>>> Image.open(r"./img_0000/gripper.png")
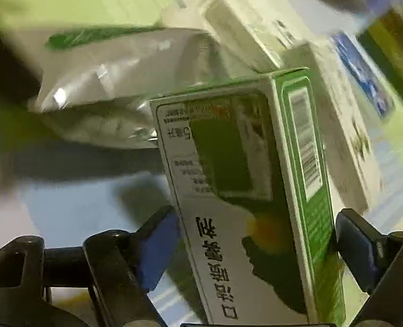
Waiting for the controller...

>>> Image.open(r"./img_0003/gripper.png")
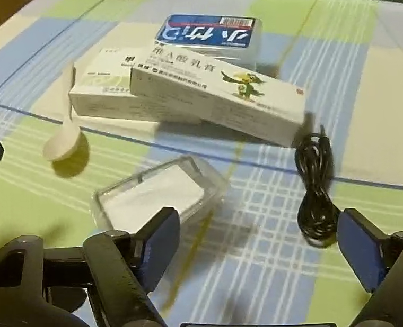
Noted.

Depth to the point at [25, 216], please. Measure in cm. Around 27.8 cm.
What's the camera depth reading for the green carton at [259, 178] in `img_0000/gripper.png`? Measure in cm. Estimated at 11.4 cm.
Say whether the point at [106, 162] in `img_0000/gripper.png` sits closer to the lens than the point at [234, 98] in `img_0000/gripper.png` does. nope
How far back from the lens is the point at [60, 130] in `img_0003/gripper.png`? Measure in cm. 33.1 cm, roughly.
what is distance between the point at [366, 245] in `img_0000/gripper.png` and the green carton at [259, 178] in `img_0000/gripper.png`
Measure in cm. Around 3.6 cm, point to point.
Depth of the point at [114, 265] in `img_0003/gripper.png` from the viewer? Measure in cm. I'd say 8.6 cm.
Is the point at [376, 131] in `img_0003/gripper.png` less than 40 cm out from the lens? yep
